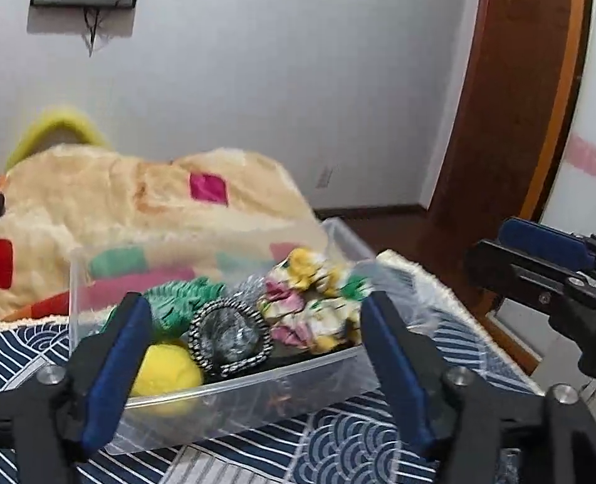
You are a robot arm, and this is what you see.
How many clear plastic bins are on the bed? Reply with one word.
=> One
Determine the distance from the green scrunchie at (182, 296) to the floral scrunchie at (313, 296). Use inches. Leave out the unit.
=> 3.7
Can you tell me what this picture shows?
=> A robot gripper is in front of a clear plastic bin of colourful scrunchies and a round yellow item, set on a blue patterned cloth with a cream blanket behind it.
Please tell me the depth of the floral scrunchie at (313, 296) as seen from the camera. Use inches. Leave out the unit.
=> 10.9
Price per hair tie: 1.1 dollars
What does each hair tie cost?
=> Each hair tie costs 1.1 dollars.
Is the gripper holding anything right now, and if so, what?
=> Nothing, it looks empty
